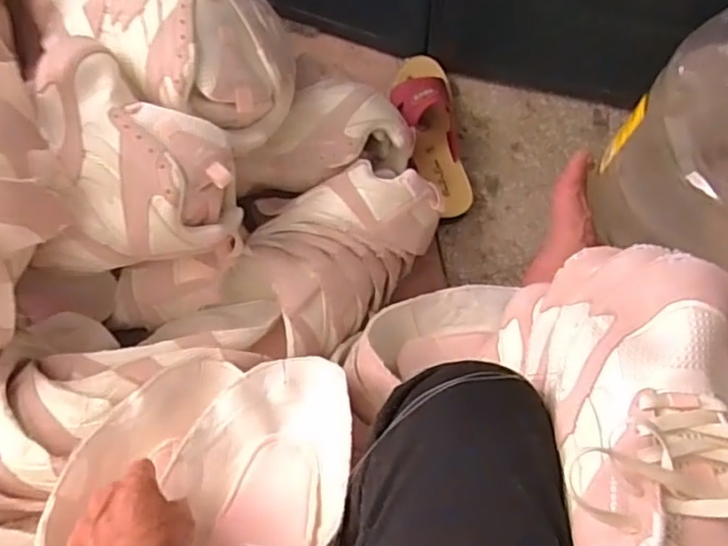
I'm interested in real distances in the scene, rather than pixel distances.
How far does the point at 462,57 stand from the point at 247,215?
1.110ft

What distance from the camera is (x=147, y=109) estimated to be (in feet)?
1.902

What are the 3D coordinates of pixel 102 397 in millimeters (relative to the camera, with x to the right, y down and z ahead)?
(-238, 114, 576)

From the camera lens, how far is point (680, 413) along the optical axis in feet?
1.119

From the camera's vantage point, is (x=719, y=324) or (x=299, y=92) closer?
(x=719, y=324)

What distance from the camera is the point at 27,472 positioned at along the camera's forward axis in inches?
21.88

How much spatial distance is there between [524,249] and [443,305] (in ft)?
0.559

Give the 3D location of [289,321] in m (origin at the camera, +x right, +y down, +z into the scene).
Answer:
(-0.072, 0.047, 0.610)

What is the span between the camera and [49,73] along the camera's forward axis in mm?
568

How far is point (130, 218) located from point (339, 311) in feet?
0.730

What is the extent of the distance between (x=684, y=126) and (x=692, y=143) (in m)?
0.016

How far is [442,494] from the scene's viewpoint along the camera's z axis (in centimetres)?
35.3

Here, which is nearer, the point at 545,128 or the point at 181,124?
the point at 181,124

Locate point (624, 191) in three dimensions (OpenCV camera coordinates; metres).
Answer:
(0.278, -0.086, 0.652)

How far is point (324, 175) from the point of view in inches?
28.18

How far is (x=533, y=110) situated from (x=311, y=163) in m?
0.326

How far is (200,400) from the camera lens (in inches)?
23.15

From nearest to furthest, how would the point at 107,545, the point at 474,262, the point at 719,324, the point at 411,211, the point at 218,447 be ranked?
the point at 719,324, the point at 107,545, the point at 218,447, the point at 411,211, the point at 474,262

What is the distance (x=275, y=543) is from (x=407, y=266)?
33.2 cm

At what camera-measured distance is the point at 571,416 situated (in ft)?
1.245

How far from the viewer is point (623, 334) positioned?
14.95 inches

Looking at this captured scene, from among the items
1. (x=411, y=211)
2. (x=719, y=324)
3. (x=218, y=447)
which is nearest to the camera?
(x=719, y=324)

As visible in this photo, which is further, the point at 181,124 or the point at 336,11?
the point at 336,11
